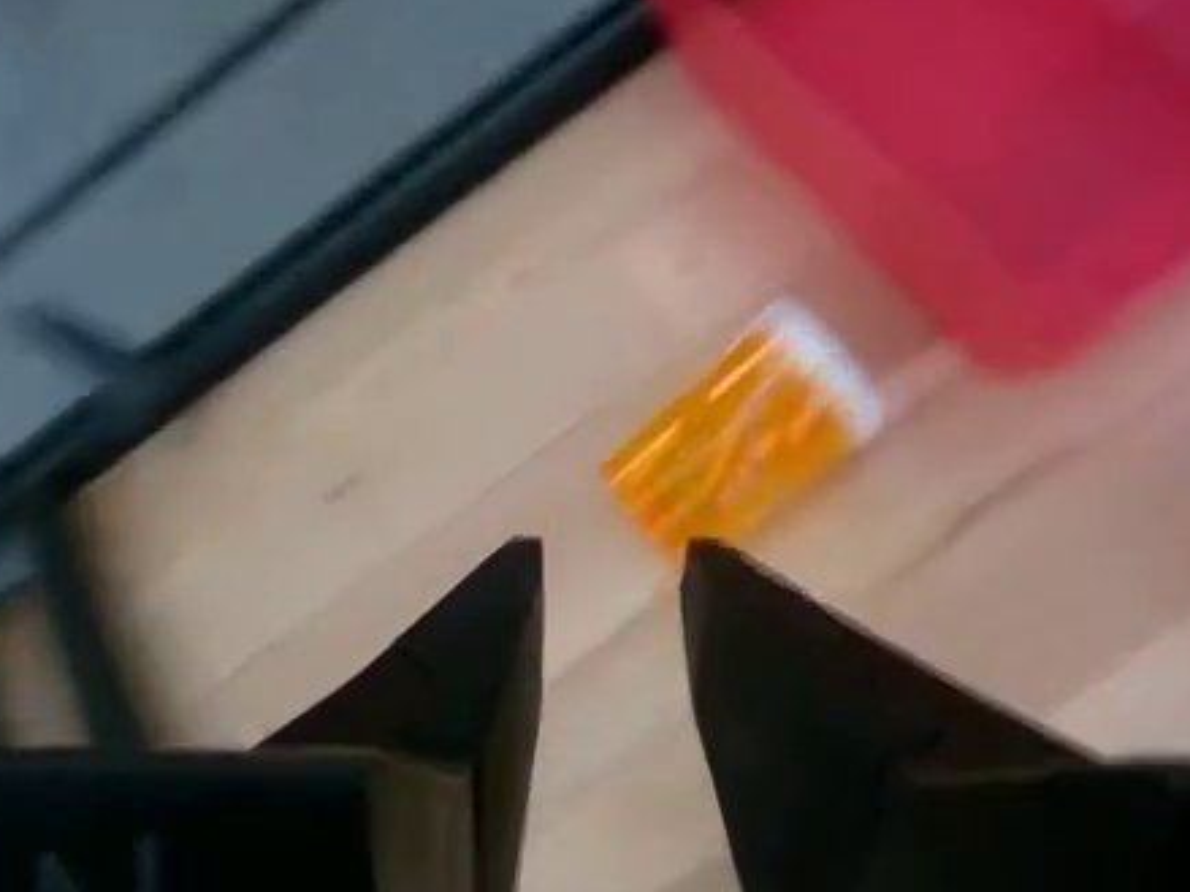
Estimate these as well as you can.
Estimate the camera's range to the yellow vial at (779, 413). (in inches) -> Roughly 9.1 in.
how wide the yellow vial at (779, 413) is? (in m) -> Roughly 0.038 m.
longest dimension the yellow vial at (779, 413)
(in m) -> Roughly 0.074 m.
